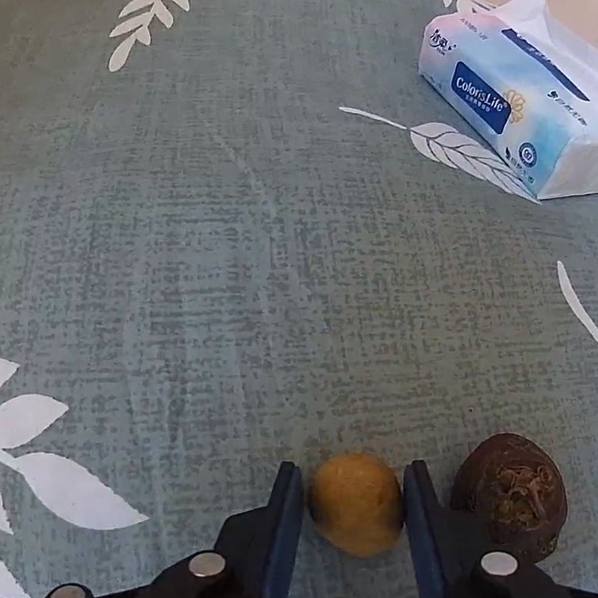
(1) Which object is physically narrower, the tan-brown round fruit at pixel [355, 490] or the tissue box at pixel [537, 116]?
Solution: The tan-brown round fruit
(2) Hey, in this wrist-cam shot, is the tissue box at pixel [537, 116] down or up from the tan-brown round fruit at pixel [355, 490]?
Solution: Up
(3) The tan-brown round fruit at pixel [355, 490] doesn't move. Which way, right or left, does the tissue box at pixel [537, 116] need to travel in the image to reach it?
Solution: Left
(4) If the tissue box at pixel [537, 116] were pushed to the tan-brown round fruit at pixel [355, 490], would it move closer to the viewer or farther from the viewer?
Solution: Closer
